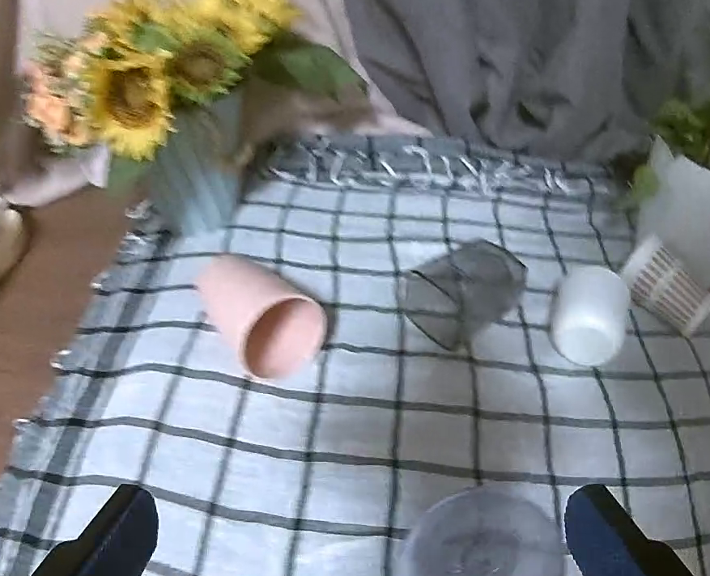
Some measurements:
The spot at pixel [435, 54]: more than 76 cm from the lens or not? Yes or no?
No.

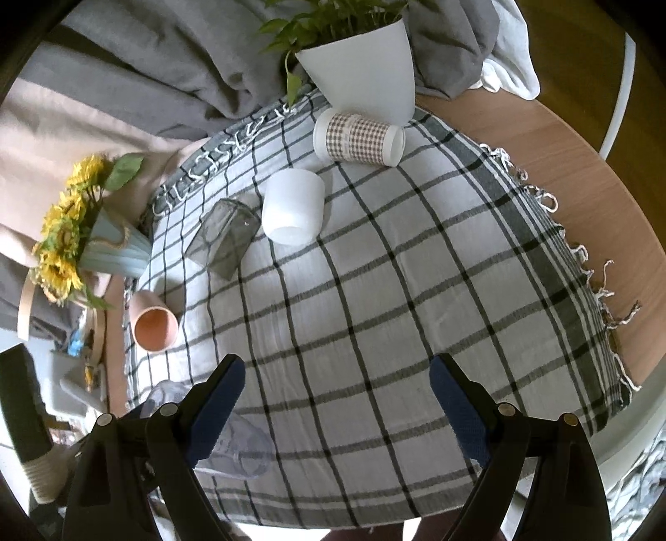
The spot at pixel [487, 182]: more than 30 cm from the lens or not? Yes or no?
No.

